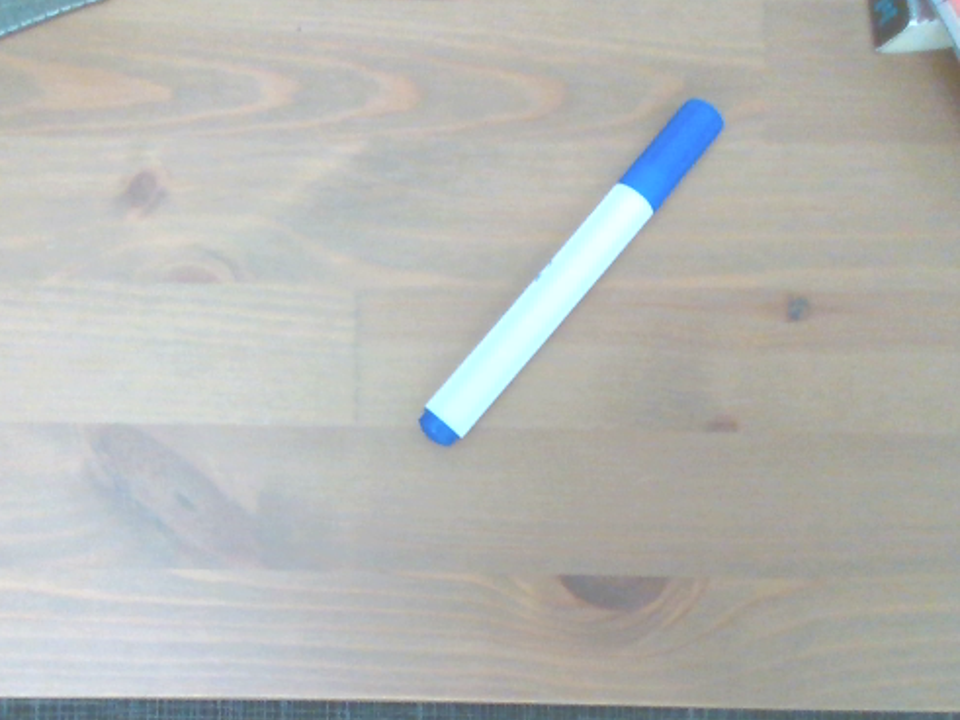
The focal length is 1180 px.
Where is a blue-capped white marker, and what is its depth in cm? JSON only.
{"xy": [689, 135], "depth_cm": 35.8}
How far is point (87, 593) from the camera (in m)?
0.371
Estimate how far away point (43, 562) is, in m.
0.371
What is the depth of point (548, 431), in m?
0.370
